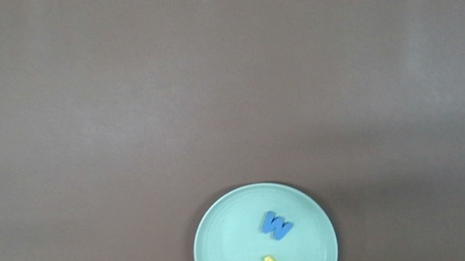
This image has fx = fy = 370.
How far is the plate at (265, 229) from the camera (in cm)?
51.7
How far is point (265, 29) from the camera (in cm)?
49.7
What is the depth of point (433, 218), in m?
0.511
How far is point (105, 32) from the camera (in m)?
0.518
